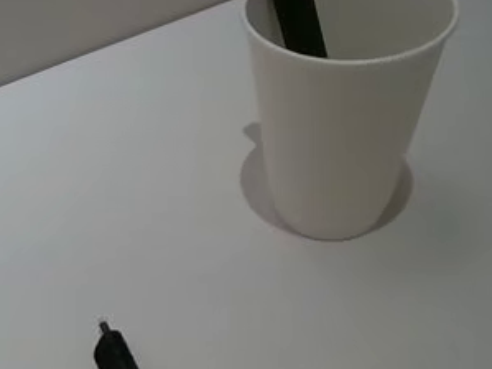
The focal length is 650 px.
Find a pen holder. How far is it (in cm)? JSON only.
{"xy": [348, 99], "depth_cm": 25.8}
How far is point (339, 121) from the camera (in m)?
0.267
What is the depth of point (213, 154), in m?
0.380
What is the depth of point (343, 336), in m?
0.293
